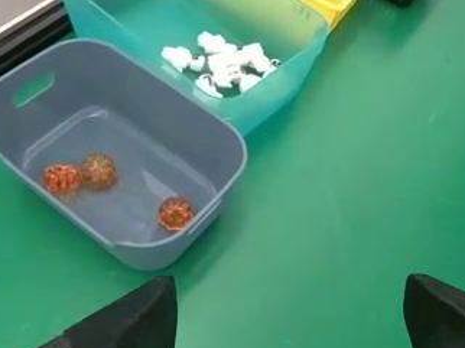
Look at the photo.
Looking down the gripper's axis, the fingertips are behind the grey-blue bin @ x=58, y=126 by 0.24 meters.
Relative to the gripper, the grey-blue bin @ x=58, y=126 is on the left.
